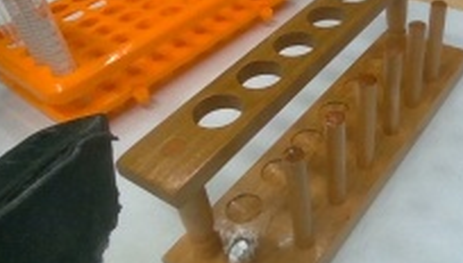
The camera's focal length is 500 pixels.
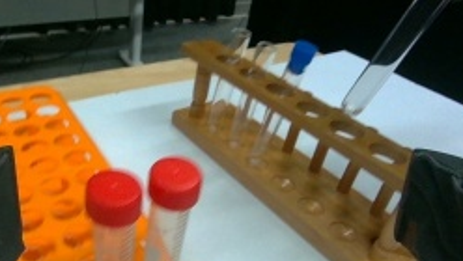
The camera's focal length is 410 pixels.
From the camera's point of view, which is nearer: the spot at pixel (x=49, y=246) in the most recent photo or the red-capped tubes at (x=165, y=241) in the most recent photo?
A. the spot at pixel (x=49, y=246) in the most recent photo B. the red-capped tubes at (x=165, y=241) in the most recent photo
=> B
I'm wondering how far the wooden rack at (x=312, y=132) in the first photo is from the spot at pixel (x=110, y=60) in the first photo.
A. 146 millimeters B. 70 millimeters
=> A
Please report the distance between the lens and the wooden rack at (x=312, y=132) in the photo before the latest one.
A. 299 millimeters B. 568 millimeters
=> A
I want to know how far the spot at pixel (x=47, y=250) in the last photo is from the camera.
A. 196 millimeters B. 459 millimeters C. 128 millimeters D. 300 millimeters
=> A
